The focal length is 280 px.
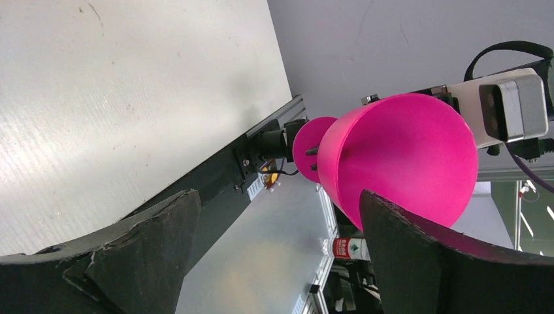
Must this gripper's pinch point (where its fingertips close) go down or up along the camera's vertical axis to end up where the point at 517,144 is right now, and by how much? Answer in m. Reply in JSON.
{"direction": "up", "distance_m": 0.030}

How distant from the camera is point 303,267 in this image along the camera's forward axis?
0.80 m

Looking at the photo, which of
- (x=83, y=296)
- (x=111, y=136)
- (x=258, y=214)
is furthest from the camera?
(x=258, y=214)

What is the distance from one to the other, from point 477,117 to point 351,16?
0.59 meters

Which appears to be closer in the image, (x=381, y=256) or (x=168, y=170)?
(x=381, y=256)

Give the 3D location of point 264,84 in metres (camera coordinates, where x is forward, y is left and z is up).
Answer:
(0.675, 0.039, 0.179)

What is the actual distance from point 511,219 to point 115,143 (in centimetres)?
299.5

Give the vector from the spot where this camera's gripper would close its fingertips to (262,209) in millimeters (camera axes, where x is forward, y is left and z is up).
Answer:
(482, 38, -90)

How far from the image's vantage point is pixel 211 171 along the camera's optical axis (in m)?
0.49

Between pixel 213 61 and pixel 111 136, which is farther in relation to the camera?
pixel 213 61

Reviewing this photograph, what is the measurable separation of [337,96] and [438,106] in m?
0.71

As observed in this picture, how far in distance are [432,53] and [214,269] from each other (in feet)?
2.28

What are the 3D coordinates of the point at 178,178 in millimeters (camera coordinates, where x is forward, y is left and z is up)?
(423, 154, -27)

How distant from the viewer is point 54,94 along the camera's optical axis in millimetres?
288

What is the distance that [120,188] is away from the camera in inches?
13.48

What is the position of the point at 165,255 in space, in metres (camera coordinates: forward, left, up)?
(0.106, 0.043, -0.036)

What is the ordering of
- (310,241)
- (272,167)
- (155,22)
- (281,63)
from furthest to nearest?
(310,241), (281,63), (272,167), (155,22)

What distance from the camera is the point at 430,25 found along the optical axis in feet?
2.19

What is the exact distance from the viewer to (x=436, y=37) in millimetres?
675

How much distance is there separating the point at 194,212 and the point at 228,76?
45.7 cm

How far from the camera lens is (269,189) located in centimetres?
66.1

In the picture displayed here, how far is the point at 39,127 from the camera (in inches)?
10.82

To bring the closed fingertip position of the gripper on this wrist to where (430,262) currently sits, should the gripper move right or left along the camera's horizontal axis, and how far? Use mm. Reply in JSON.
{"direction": "right", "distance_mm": 43}

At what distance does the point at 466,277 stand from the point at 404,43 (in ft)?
2.52

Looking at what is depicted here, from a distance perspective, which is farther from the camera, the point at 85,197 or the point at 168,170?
the point at 168,170

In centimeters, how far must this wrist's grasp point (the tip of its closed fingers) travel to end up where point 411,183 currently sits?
10.1

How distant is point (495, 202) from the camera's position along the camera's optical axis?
240.9cm
